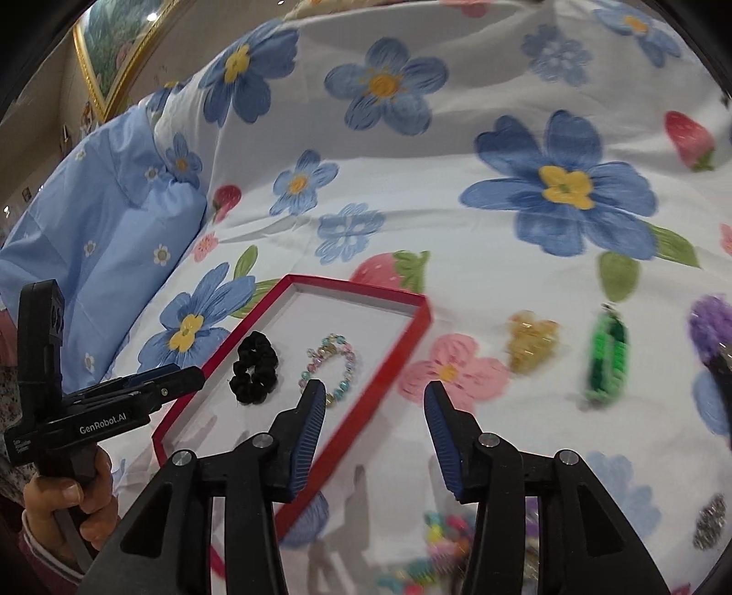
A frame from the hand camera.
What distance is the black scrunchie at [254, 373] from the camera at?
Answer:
~26.4 centimeters
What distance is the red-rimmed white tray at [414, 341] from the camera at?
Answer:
~23.0 centimeters
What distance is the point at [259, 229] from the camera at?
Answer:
~47.2 centimeters
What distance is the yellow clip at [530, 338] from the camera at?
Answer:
~17.5 centimeters
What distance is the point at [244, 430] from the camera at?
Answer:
~23.9 centimeters
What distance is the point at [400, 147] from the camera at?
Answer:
~37.2 centimeters
